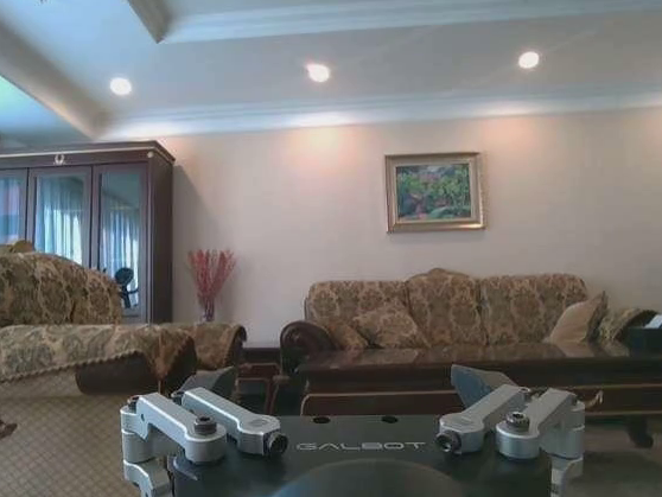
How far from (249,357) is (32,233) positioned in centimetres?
202.9

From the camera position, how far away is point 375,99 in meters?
3.977

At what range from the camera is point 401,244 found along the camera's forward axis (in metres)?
3.813

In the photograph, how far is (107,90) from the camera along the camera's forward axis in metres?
3.675

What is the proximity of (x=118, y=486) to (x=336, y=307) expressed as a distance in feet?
7.085

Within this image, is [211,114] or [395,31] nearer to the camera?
[395,31]

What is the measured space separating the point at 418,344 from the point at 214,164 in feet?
7.419

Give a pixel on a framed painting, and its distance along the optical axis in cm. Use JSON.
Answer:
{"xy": [435, 192], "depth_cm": 386.0}

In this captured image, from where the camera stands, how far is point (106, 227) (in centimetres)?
352.9

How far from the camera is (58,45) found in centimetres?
306.4

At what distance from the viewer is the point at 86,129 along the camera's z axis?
3.936 meters

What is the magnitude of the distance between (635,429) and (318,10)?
117.33 inches

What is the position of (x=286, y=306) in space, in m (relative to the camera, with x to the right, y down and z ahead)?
(-0.362, 0.473, 3.765)

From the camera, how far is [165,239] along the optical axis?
12.261 ft

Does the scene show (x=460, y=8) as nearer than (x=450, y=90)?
Yes

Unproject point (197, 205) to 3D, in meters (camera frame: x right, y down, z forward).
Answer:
(-1.125, -0.357, 3.926)

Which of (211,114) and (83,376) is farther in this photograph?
(211,114)

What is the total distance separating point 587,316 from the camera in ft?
9.587
